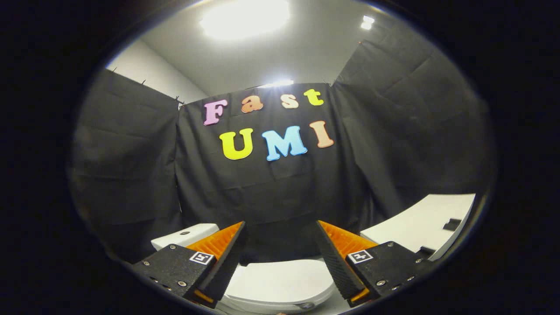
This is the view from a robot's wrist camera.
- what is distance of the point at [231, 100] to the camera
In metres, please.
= 1.404
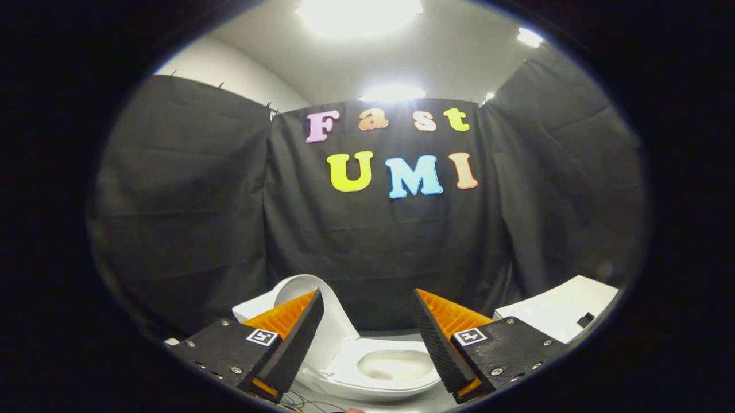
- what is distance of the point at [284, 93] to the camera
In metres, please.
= 2.217
